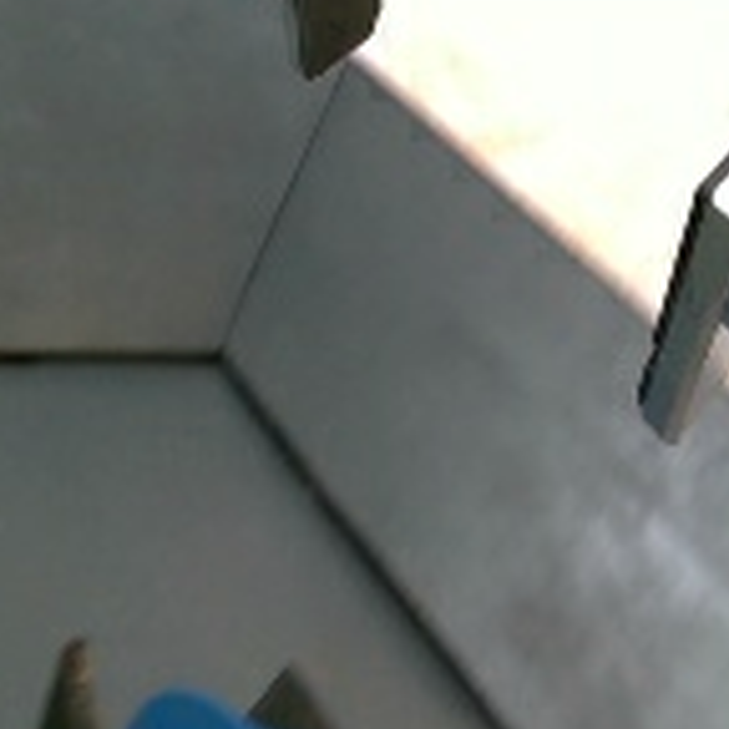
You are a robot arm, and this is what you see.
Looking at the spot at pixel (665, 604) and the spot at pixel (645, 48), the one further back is the spot at pixel (645, 48).
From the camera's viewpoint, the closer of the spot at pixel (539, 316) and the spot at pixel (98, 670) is the spot at pixel (98, 670).
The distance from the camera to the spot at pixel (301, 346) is 0.50 metres.
